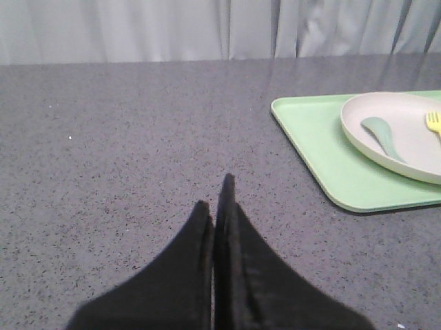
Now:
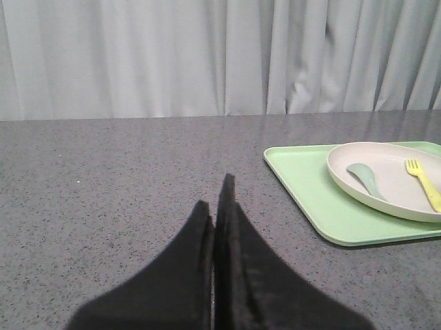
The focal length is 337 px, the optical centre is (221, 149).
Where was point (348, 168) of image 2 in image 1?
[362, 123]
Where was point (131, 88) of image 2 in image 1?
[125, 28]
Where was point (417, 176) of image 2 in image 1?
[437, 132]
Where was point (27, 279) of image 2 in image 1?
[17, 249]
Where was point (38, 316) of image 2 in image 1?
[30, 290]
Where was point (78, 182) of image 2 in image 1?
[70, 138]
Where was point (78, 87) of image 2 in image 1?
[66, 27]
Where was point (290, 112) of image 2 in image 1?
[301, 55]
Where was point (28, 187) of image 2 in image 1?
[16, 143]
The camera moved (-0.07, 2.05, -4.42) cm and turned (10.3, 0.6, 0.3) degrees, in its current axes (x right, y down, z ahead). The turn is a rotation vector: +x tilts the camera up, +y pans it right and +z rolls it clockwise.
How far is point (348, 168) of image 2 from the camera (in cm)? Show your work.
Match in image 1: (362, 123)
Lens distortion: small
With the camera's turn undone = (362, 123) rotated by (-10.3, -0.6, -0.3) degrees = (358, 183)
Parallax in y = 183 − 168 = 15 px
Pixels from centre = 183 − 149 = 34 px
Depth = (focal length × move down − pixels from centre × move ahead) ÷ parallax = (337 × 2.05 − 34 × (-4.42)) ÷ 15 = (690.85 − (-150.28)) ÷ 15 = 841.13 ÷ 15 = 56.1 cm
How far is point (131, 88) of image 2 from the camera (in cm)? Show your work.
Match in image 1: (125, 28)
Lens distortion: small
With the camera's turn undone = (125, 28) rotated by (-10.3, -0.6, -0.3) degrees = (125, 93)
Parallax in x = 125 − 131 = -6 px, too small to triangulate
Depth by eye ≈ 75.7 cm
